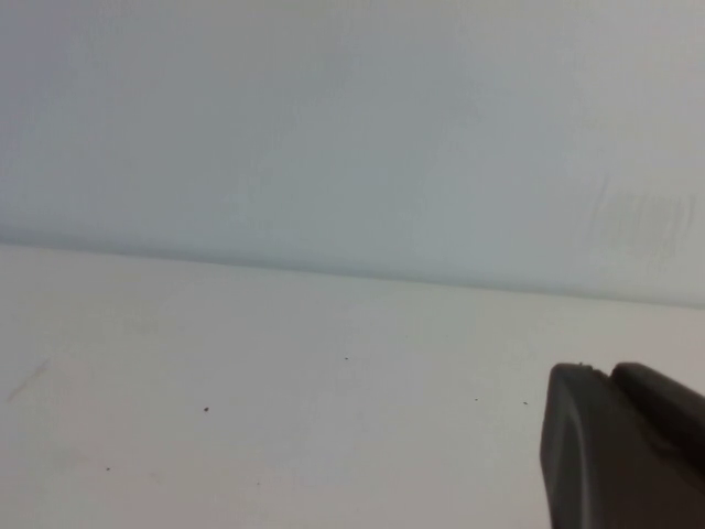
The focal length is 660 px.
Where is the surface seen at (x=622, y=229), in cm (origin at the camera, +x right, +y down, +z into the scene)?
(28.0, -4.5, 68.5)

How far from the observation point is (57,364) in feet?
1.660

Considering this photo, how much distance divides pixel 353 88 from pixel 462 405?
1.014 ft

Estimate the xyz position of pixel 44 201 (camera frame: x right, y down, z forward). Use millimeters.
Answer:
(-313, -75, 691)

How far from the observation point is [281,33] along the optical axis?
0.600m

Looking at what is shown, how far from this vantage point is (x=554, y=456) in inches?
4.27

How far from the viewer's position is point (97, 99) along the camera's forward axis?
636mm

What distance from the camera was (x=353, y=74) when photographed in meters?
0.615

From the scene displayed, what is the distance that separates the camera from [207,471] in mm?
398

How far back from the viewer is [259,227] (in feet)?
2.287

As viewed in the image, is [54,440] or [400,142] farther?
[400,142]

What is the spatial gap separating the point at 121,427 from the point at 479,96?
0.421 meters

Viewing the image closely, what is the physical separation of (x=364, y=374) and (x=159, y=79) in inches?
13.26

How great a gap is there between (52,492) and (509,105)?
0.490 m

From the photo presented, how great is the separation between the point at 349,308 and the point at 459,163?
0.586 feet

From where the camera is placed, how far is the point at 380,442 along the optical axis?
0.438 meters

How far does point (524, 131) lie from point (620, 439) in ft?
1.927

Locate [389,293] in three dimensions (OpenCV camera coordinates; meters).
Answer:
(0.043, 0.021, 0.698)

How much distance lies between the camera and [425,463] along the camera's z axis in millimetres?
421

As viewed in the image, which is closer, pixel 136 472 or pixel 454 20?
pixel 136 472
